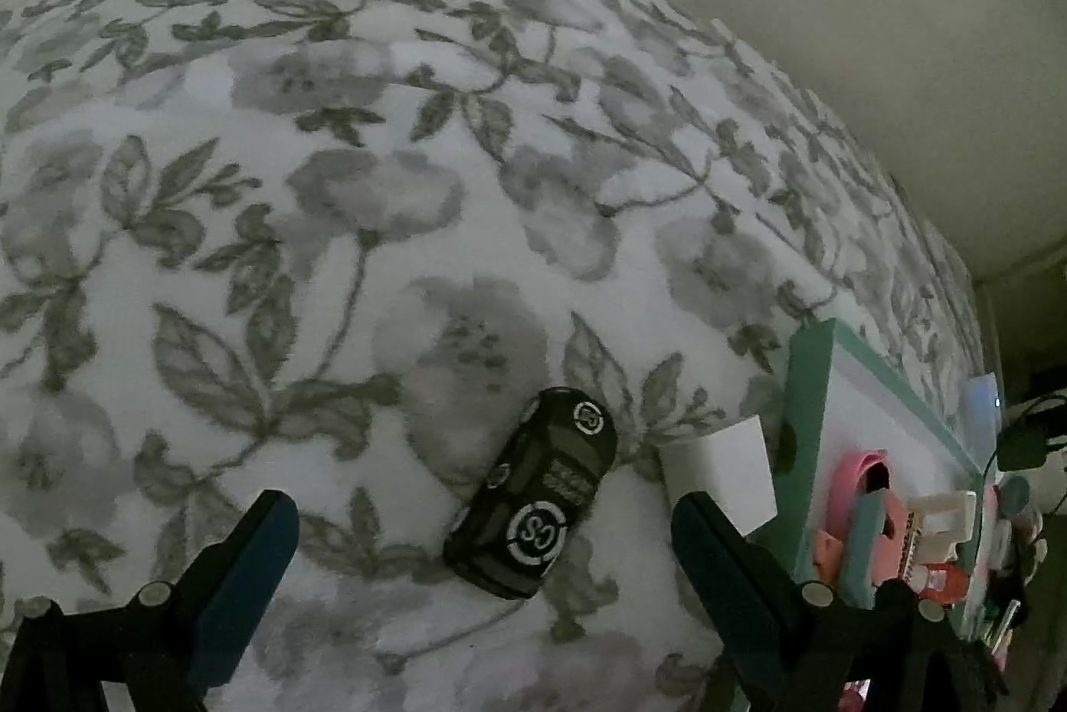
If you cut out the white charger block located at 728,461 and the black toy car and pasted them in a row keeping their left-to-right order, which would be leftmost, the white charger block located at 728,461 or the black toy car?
the black toy car

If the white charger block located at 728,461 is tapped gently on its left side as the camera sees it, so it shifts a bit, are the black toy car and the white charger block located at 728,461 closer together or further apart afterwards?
further apart

